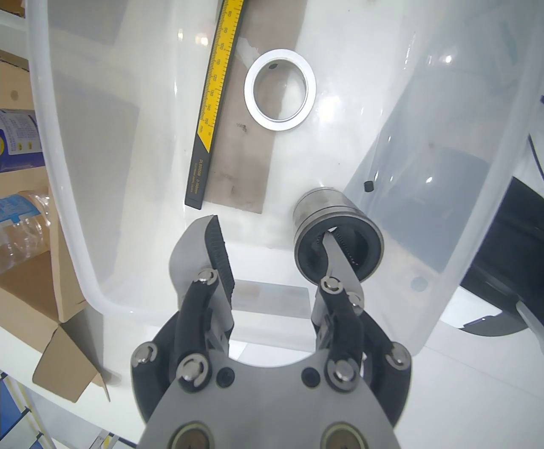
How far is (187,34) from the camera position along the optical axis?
141 mm

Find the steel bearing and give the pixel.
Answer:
[316, 208]

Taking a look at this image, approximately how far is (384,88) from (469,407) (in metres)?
2.195

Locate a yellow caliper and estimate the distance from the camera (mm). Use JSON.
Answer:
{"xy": [214, 93], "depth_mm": 146}

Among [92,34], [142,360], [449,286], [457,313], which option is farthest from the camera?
[457,313]

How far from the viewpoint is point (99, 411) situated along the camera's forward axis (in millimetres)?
412

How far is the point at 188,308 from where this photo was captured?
0.267 ft

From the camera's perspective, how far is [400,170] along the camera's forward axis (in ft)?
0.470

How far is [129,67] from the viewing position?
15.4 centimetres

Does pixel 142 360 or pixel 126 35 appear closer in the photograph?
pixel 142 360

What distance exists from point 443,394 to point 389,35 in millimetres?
1911

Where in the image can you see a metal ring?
[253, 95]

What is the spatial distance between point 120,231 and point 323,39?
0.249 meters

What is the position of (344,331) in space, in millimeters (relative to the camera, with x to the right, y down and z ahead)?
(27, 35, 72)

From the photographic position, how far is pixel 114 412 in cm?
39.8

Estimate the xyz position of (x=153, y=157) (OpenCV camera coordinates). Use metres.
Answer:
(-0.104, -0.068, 0.179)

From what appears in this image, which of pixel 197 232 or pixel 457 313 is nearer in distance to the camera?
pixel 197 232

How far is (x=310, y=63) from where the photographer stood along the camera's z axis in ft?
0.457

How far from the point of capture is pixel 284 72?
143 mm

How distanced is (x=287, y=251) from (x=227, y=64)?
0.157 meters
